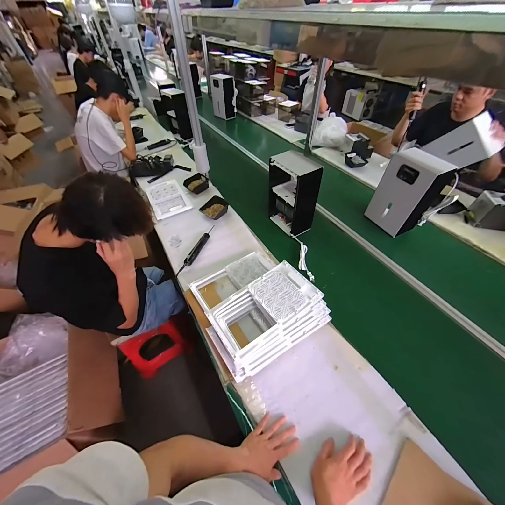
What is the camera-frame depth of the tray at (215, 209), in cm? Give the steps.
Edge pixels: (206, 216), (224, 199)
Real size parallel to the image plane: about 14.1 cm
Apparent size = sqrt((224 - 206)^2 + (216 - 199)^2) = 25 px
Focal length: about 220 px
Distance from the camera = focal length * real size / apparent size = 220 * 14.1 / 25 = 124.1 cm
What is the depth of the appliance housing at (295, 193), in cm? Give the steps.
Edge pixels: (299, 152), (283, 231)
Real size parallel to the image plane: about 38.8 cm
Apparent size = sqrt((299 - 283)^2 + (231 - 152)^2) = 81 px
Distance from the camera = focal length * real size / apparent size = 220 * 38.8 / 81 = 105.4 cm
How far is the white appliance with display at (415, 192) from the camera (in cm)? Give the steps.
Edge pixels: (433, 155), (378, 226)
Real size parallel to the image plane: about 42.1 cm
Apparent size = sqrt((433 - 378)^2 + (226 - 155)^2) = 90 px
Distance from the camera = focal length * real size / apparent size = 220 * 42.1 / 90 = 102.9 cm
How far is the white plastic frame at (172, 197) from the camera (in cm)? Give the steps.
Edge pixels: (153, 213), (189, 199)
Real size parallel to the image plane: about 23.5 cm
Apparent size = sqrt((189 - 153)^2 + (213 - 199)^2) = 39 px
Distance from the camera = focal length * real size / apparent size = 220 * 23.5 / 39 = 132.6 cm
